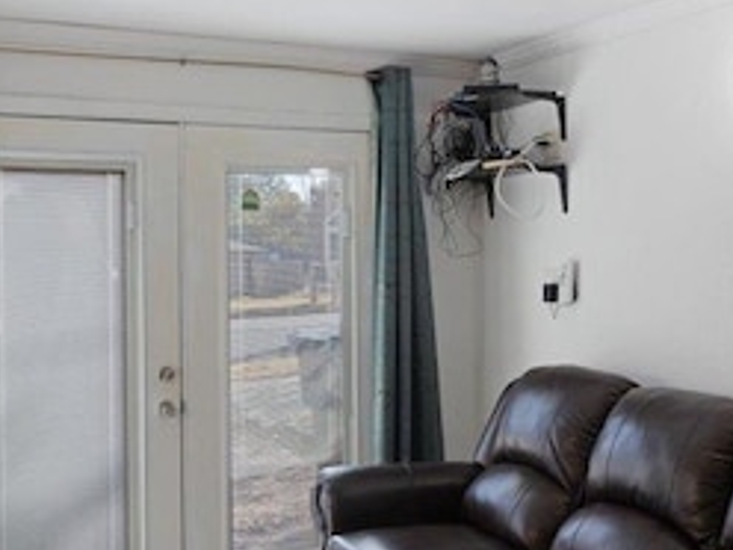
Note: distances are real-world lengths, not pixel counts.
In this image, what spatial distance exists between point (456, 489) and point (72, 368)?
61.8 inches

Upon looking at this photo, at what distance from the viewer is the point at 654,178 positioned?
3.52m

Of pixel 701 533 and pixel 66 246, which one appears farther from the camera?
pixel 66 246

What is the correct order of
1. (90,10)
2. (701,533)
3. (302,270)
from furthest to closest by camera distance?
(302,270)
(90,10)
(701,533)

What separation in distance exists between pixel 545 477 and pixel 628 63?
157 cm

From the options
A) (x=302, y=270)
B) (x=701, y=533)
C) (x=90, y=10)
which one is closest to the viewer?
(x=701, y=533)

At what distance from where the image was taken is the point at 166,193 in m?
4.05

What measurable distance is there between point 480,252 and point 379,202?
600mm

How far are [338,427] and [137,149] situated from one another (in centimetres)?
148

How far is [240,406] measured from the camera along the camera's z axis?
4247 millimetres

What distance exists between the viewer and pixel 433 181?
4452 millimetres

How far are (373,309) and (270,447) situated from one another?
2.43 ft

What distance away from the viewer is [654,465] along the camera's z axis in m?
2.94

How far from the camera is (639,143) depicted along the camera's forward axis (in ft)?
11.8

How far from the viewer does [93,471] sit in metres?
4.05

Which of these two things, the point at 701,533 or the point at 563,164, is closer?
the point at 701,533

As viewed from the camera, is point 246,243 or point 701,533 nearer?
point 701,533

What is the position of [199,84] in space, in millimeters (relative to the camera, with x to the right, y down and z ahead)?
(-673, -786, 4113)

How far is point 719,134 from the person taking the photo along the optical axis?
3215 mm

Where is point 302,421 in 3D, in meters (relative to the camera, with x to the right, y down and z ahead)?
(-0.26, 0.63, 4.37)

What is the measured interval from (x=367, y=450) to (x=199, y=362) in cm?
85

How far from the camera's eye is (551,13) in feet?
12.1

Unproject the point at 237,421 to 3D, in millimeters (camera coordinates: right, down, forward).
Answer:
(-526, 611, 4242)
